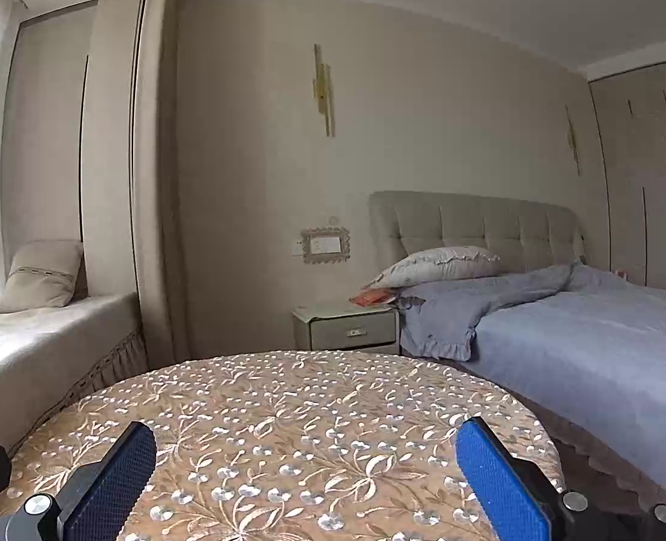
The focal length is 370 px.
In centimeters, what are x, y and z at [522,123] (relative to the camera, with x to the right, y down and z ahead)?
(148.5, -120.0, 250.4)

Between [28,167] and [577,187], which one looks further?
[577,187]

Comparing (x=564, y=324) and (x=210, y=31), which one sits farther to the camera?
(x=210, y=31)

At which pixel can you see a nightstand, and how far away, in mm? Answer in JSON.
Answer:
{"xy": [345, 331], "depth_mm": 1777}

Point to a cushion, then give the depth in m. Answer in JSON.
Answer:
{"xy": [43, 276], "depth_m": 1.192}

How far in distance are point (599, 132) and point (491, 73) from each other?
149.8 cm

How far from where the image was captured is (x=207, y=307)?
1.903 meters

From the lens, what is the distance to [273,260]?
2007 millimetres

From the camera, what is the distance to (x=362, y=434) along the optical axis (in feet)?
1.464

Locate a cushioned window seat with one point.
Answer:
(22, 349)

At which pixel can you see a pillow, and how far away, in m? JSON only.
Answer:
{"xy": [439, 264], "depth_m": 1.766}

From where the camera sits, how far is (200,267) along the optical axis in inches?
74.07

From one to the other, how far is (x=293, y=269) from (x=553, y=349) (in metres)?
1.418

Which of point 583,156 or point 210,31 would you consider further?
point 583,156

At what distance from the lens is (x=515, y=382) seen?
1.070 meters

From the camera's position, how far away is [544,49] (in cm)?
259.2

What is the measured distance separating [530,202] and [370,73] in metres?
1.442

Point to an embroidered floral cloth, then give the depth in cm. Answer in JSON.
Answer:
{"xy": [306, 506], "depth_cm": 30.3}

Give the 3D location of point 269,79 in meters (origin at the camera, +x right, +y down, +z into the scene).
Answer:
(-0.345, -1.124, 1.948)

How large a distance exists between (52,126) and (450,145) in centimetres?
230.9

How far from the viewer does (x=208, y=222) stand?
6.189 ft

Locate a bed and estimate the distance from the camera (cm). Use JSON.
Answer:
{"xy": [609, 349], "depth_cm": 81.9}

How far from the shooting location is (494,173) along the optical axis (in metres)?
2.421
